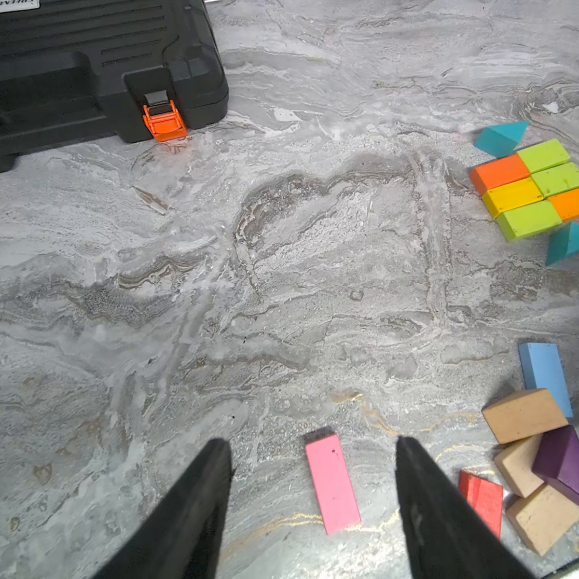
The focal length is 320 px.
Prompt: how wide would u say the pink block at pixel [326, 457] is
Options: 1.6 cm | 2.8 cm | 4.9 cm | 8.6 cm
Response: 2.8 cm

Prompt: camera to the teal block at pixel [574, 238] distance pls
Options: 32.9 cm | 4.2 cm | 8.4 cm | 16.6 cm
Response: 32.9 cm

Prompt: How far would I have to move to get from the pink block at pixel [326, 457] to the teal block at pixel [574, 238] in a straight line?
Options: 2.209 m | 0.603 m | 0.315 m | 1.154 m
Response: 0.315 m

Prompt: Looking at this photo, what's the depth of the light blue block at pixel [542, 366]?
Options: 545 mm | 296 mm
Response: 296 mm

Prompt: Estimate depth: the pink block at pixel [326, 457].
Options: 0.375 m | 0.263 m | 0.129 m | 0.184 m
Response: 0.263 m

